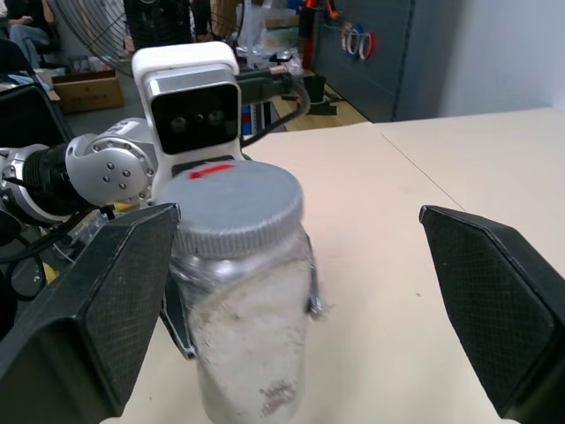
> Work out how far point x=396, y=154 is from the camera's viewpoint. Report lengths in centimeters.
The depth is 54.5 centimeters.
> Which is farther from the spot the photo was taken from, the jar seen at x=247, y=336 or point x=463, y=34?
I think point x=463, y=34.
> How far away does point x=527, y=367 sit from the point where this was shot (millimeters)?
Estimated at 61 millimeters.
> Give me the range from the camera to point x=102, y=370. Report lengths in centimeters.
Approximately 6.2 centimeters.
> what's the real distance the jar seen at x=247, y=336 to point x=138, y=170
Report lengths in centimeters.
It comes to 18.0 centimeters.
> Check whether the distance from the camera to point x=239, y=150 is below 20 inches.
yes
